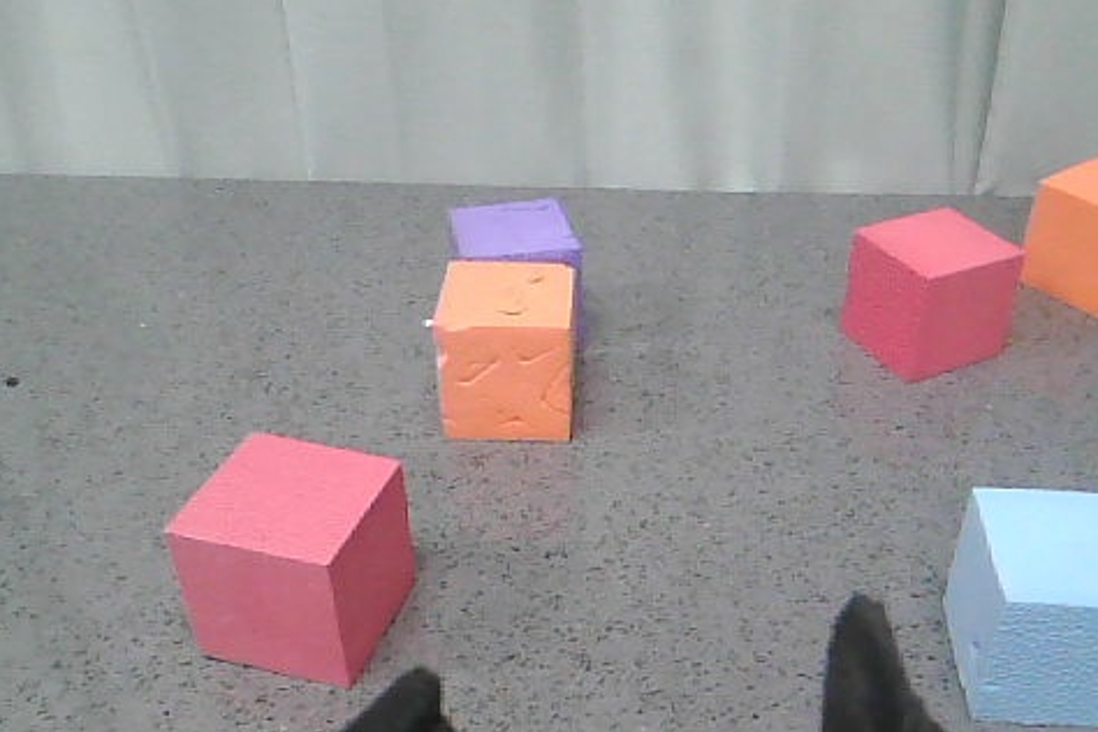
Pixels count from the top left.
Planning a pinch grasp on the dull red cube at column 293, row 547: how wide is it? Measure in centimeters. Answer: It measures about 9.4 cm.
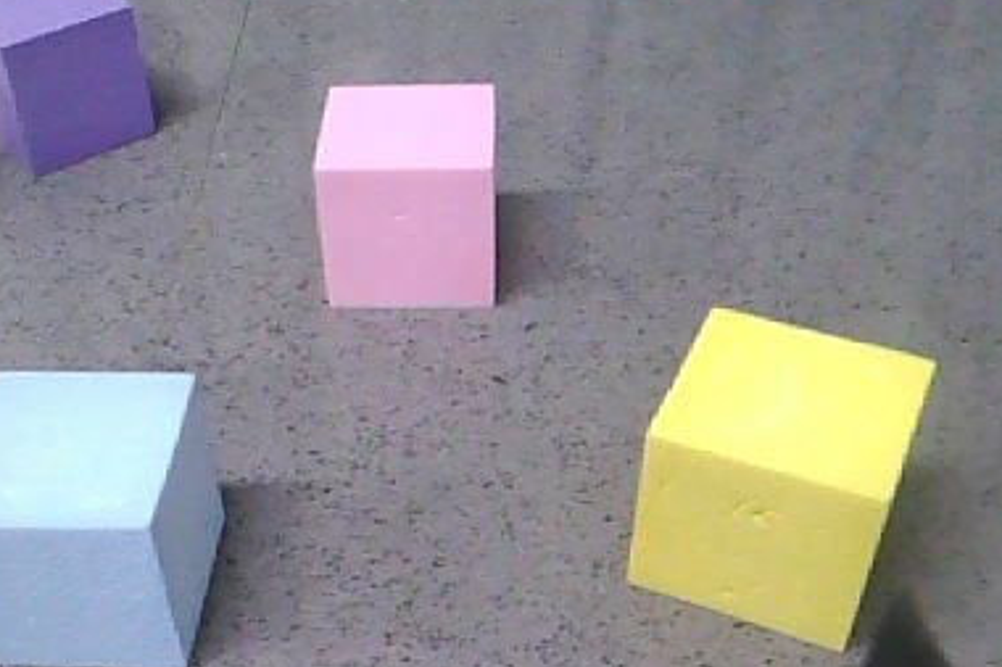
Planning a pinch grasp on the yellow cube: how wide is it? Measure in centimeters. Answer: It measures about 6.0 cm.
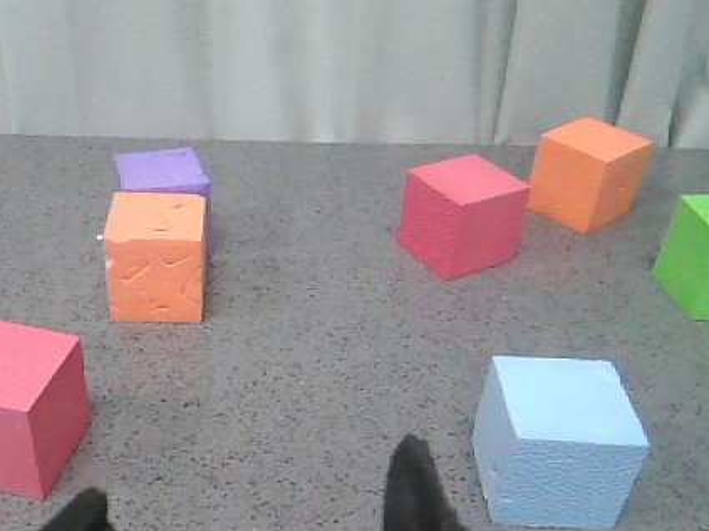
Planning a pinch grasp on the blue block at column 558, row 439: how wide is it? Measure in centimeters. Answer: It measures about 8.8 cm.
